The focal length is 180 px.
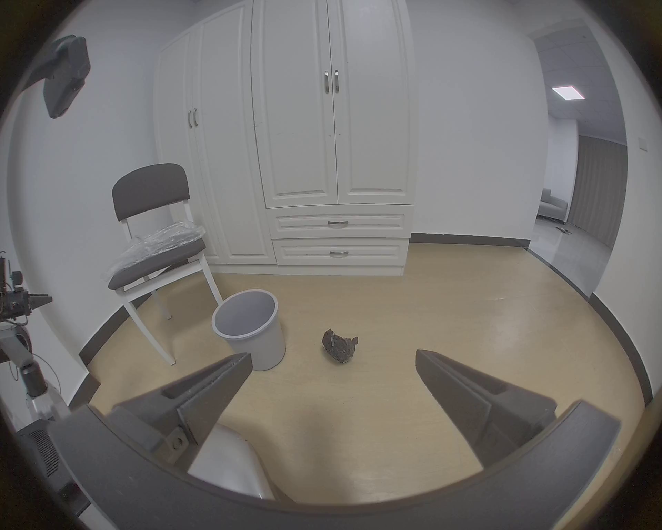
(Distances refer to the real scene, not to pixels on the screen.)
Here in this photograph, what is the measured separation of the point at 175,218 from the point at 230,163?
0.64 meters

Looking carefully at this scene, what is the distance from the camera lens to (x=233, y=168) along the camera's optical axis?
2.712 feet

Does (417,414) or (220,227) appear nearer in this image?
(417,414)

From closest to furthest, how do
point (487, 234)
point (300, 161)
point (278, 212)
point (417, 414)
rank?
point (417, 414) → point (300, 161) → point (278, 212) → point (487, 234)

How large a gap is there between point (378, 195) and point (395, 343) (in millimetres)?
687

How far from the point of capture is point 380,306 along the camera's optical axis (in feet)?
2.83

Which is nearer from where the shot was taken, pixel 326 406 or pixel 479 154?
pixel 326 406

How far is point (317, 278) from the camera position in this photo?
1119mm

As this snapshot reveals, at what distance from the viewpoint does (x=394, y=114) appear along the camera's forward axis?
2.086ft

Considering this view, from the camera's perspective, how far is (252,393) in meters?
0.51

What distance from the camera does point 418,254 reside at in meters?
1.32

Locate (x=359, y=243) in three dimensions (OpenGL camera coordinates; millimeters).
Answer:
(159, 120, -987)

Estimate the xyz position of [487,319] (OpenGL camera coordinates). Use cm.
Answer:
(77.5, -26.9, -69.3)

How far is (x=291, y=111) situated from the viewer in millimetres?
671

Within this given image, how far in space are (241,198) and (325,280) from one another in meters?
0.69

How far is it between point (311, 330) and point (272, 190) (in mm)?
727

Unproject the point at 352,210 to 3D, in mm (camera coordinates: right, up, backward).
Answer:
(111, 280, -892)

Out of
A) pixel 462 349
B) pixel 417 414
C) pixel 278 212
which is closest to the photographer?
pixel 417 414

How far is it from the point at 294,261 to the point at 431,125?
1417mm

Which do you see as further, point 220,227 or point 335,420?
point 220,227

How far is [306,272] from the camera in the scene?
1130mm

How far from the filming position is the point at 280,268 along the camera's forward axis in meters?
1.14

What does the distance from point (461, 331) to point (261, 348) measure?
82.0 cm
